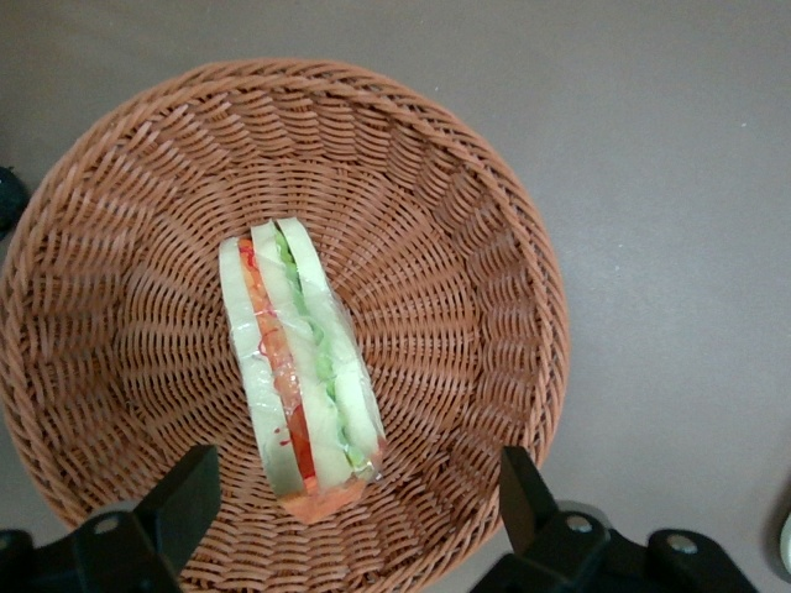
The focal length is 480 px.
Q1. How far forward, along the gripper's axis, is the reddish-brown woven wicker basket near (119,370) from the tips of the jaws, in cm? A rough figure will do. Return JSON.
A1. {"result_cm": 12}

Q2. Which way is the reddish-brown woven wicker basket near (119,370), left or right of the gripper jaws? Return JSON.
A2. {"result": "left"}

